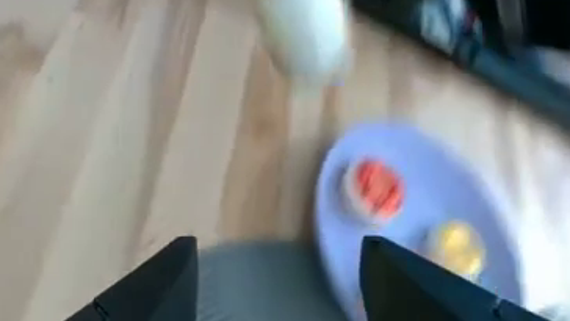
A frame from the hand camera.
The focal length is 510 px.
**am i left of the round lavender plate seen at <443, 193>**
Yes.

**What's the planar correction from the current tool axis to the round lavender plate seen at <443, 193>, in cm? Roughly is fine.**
right 15, then down 10

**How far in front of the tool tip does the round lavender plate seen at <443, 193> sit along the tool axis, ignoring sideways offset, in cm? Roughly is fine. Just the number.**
29

